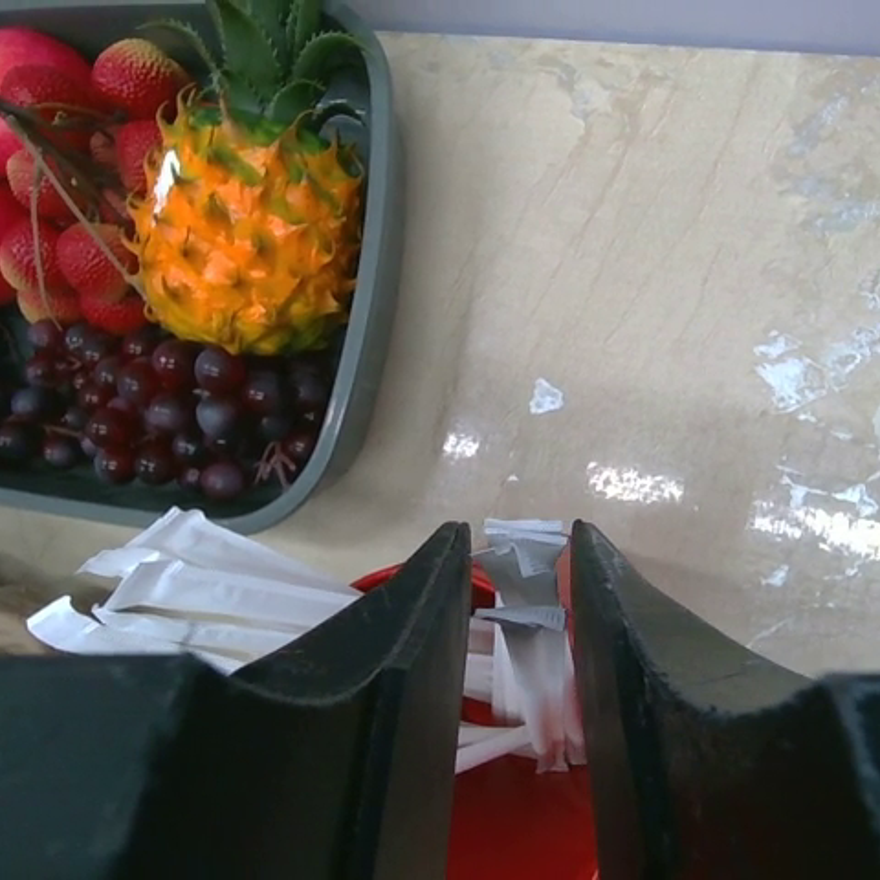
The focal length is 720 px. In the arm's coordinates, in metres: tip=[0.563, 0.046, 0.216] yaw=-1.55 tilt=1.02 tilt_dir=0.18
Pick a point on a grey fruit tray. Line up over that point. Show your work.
Grey fruit tray: pixel (76, 494)
Going straight down, the gripper lands at: (623, 539)
Offset right in the picture: about -0.267 m
Offset up in the picture: about 0.022 m
Picture right, in the arm's axes = (cos(yaw), sin(yaw)) = (cos(-1.55), sin(-1.55)) = (0.021, -1.000)
Picture up, in the arm's axes = (-sin(yaw), cos(yaw)) = (1.000, 0.021)
Move = offset right * picture right + offset up * picture up = -0.267 * (0.021, -1.000) + 0.022 * (1.000, 0.021) = (0.016, 0.267) m
New position = tip + move = (0.563, 0.046) + (0.016, 0.267) = (0.579, 0.313) m
Distance to move = sqrt(0.016^2 + 0.267^2) = 0.267 m
Lined up before the move (within 0.02 m)? 0.267 >= 0.02, so no
